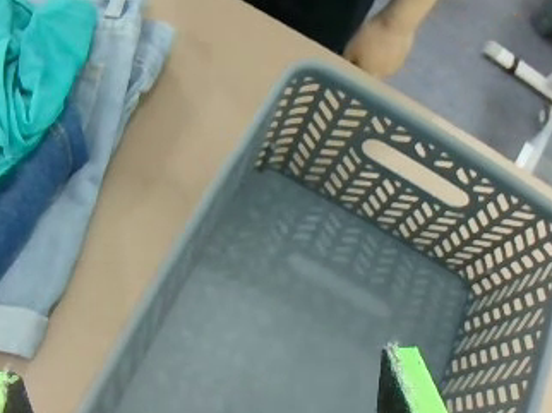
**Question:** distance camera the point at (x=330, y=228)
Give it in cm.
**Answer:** 47.2

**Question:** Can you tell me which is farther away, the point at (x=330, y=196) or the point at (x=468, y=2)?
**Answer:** point at (x=468, y=2)

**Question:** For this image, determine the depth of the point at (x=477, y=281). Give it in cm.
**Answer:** 46.8

